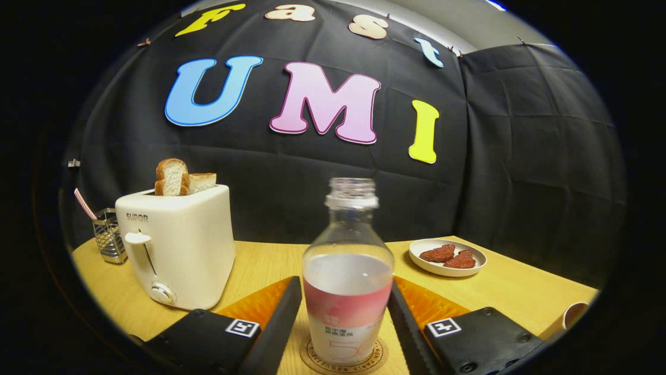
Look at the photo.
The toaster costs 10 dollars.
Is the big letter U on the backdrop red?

No, the big letter U is blue.

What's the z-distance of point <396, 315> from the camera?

94 millimetres

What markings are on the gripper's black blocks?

Black and white square markers

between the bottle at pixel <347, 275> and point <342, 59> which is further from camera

Point <342, 59>

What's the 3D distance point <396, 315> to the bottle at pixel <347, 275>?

50 millimetres

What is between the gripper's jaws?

A clear plastic bottle with a pink and white label is between the jaws.

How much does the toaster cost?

The toaster costs 10 dollars.

